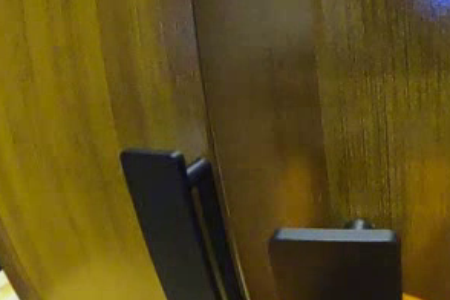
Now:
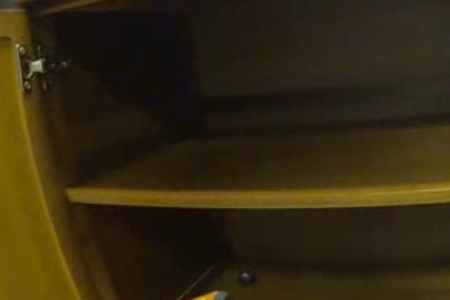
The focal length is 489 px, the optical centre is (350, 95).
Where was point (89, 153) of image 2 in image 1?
hidden
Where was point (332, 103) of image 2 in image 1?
hidden
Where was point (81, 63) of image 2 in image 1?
out of view
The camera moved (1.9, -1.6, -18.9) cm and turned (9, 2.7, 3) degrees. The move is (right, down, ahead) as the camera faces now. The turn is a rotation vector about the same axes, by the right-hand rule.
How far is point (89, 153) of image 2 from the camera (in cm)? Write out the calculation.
In image 1: hidden, so can't triangulate
Depth ≈ 54.4 cm
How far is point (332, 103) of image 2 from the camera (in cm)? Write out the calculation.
In image 1: hidden, so can't triangulate
Depth ≈ 79.0 cm
